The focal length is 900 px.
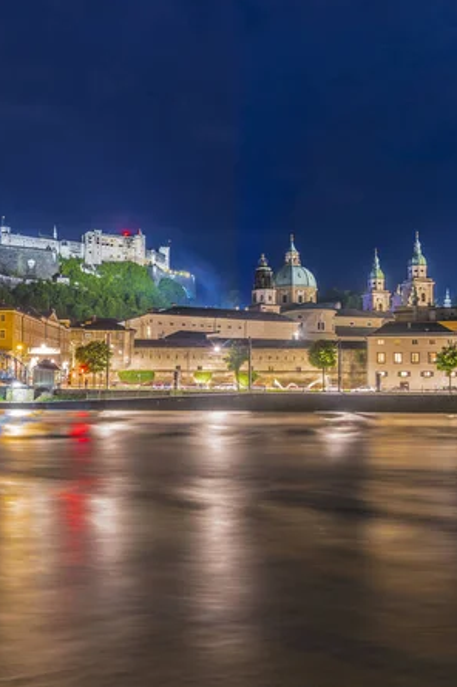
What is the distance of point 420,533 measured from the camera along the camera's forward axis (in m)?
14.3

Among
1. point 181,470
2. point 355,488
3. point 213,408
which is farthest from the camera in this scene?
point 213,408

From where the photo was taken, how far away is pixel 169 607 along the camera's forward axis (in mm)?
9259

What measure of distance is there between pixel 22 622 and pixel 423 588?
447 centimetres

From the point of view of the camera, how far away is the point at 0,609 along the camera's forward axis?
9.20 meters

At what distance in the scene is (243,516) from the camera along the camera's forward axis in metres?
16.4

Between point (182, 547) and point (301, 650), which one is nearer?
point (301, 650)

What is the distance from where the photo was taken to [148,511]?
16.8 meters

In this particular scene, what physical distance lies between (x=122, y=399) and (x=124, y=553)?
62.0 m

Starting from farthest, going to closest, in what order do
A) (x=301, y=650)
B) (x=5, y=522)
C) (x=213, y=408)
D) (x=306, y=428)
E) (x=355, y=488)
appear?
(x=213, y=408) > (x=306, y=428) > (x=355, y=488) > (x=5, y=522) > (x=301, y=650)

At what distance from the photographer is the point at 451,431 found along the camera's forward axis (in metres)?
44.4

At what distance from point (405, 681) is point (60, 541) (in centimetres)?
772

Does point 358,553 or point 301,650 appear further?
point 358,553

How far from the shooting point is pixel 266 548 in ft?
42.3

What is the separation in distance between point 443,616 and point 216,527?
21.4 feet

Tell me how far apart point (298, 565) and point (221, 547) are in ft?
5.81

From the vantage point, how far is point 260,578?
10.8m

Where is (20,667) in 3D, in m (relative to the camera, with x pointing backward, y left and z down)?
(-7.13, 1.67, 2.61)

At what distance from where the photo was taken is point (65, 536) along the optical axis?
13.9 metres

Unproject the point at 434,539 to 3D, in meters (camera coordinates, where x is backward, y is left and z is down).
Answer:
(-13.71, -3.15, 3.01)

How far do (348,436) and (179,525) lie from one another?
26.2 metres

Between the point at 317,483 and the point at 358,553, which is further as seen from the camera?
the point at 317,483

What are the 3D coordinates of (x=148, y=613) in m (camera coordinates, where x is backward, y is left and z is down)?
(-8.95, 0.80, 2.72)
